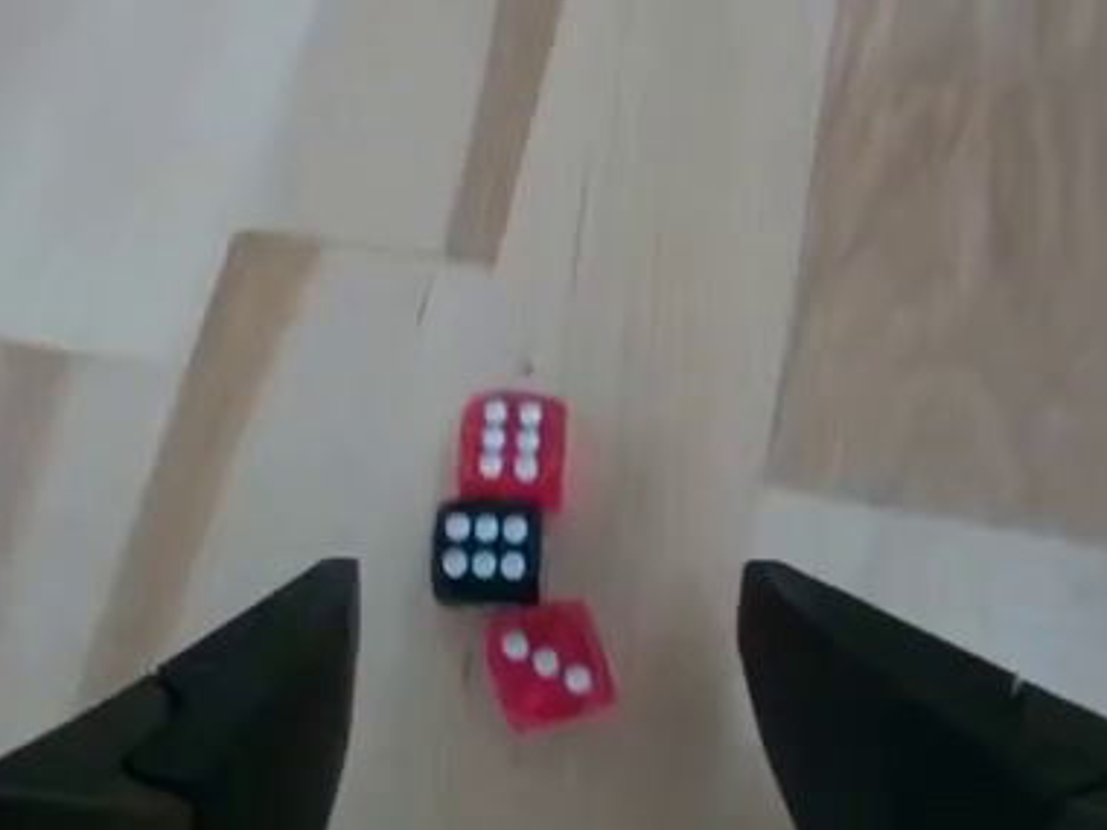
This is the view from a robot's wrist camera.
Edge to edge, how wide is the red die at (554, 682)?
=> approx. 1.3 centimeters
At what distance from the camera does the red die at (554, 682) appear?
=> approx. 11.5 centimeters
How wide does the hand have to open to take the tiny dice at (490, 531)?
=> approx. 1.4 centimeters
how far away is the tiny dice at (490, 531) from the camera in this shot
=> approx. 12.0 centimeters
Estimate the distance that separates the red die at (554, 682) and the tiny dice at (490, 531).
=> approx. 2.0 centimeters
